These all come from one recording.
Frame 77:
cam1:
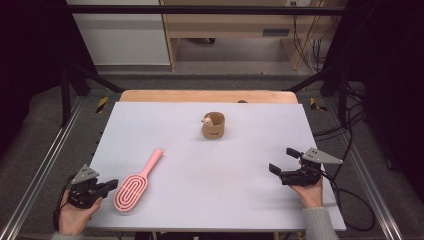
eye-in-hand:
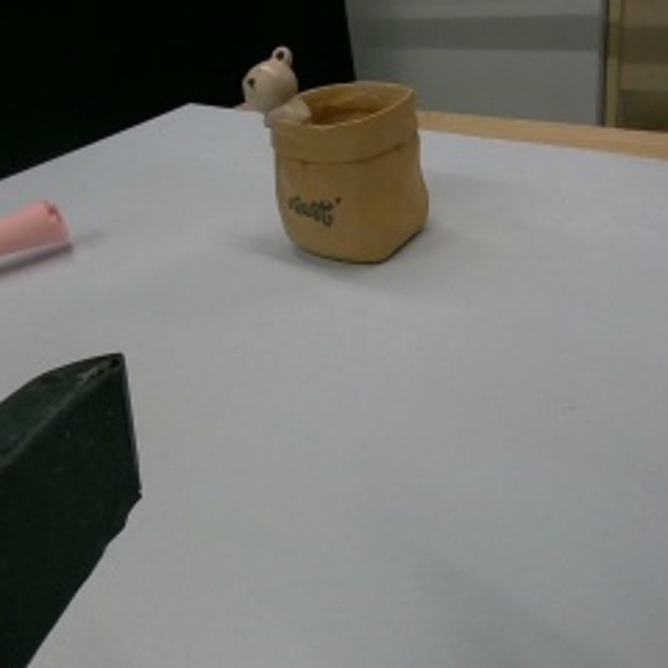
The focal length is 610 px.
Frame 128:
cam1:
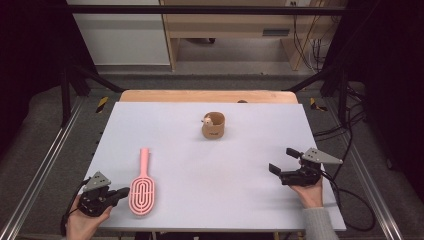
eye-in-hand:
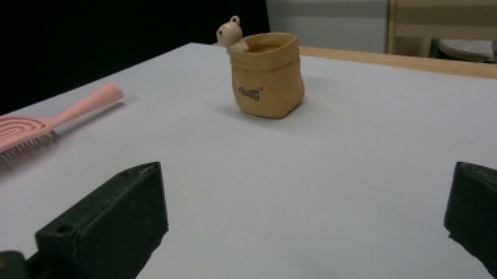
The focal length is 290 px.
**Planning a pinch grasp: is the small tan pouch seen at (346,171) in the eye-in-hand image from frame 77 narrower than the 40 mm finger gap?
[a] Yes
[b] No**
[b]

